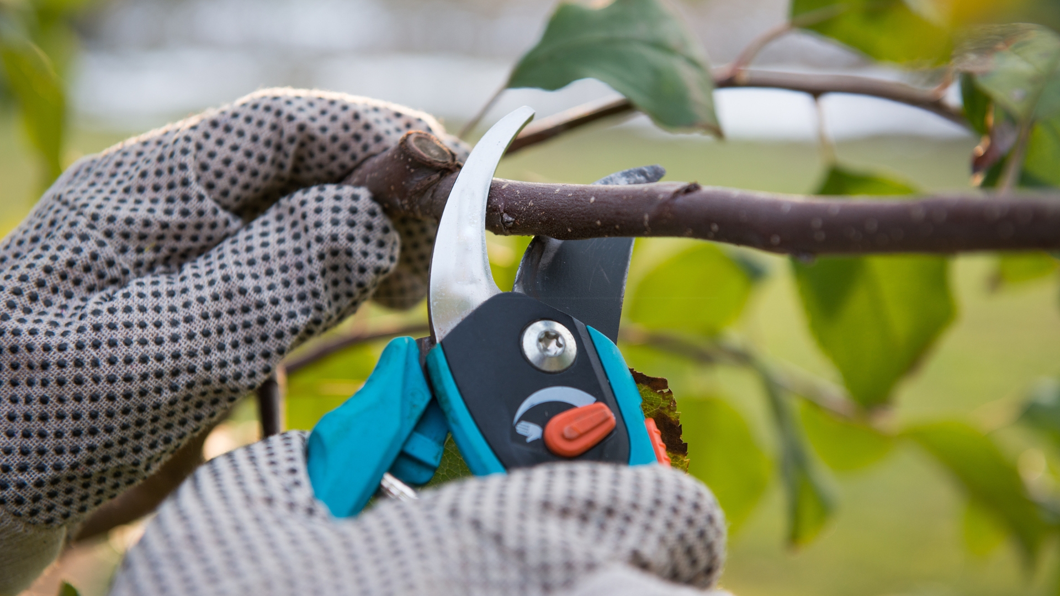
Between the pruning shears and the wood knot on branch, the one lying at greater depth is the wood knot on branch.
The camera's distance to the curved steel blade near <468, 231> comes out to 18.1 centimetres.
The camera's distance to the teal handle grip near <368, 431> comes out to 16.4 centimetres.
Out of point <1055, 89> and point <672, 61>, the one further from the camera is point <672, 61>.
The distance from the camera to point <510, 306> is 17.7 centimetres.
